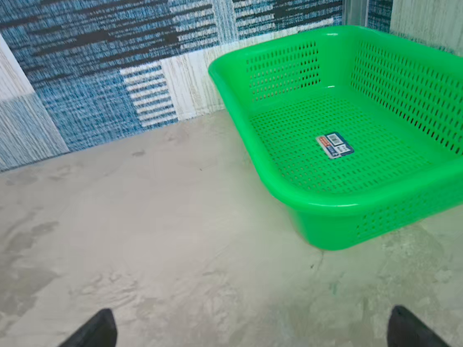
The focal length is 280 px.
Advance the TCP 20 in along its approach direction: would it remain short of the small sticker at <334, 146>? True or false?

false

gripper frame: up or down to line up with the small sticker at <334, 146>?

down

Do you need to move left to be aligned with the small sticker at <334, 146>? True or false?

false

